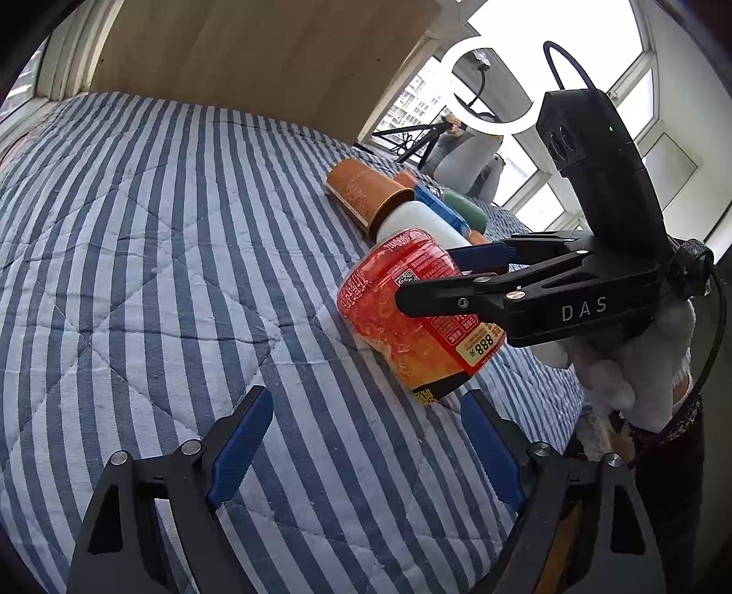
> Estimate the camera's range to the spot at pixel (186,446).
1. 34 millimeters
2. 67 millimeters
2.
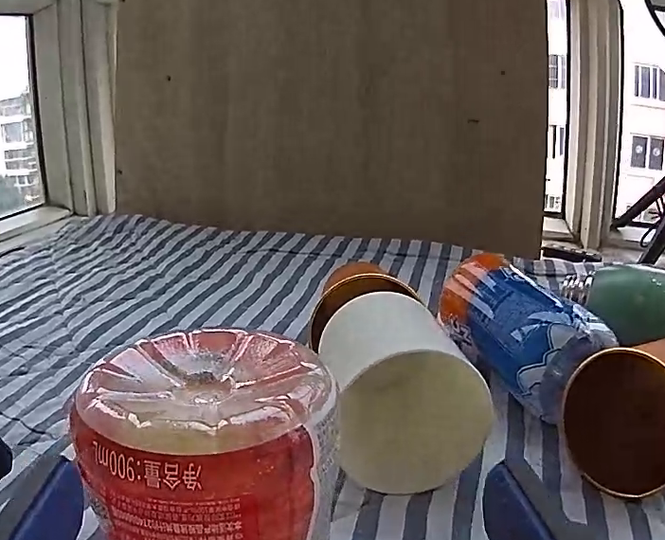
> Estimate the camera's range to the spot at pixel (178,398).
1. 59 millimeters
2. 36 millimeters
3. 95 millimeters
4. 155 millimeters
4.
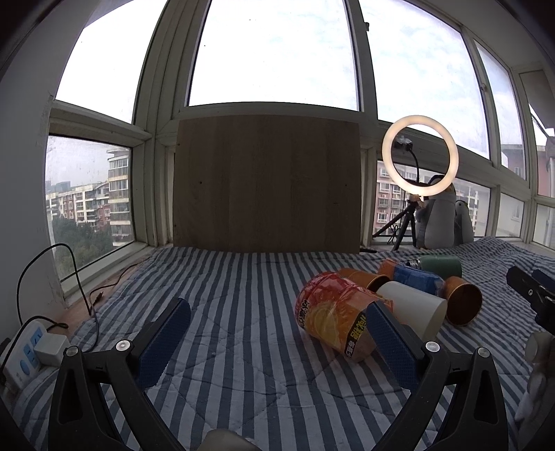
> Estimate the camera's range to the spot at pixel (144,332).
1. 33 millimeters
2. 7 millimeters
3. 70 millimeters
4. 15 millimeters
3.
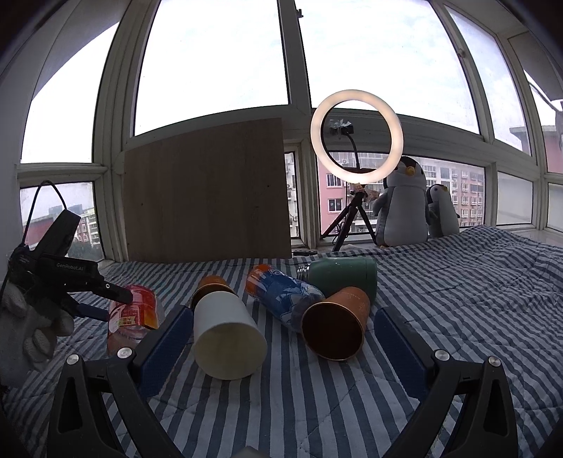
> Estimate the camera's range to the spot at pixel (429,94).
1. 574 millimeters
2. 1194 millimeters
1.
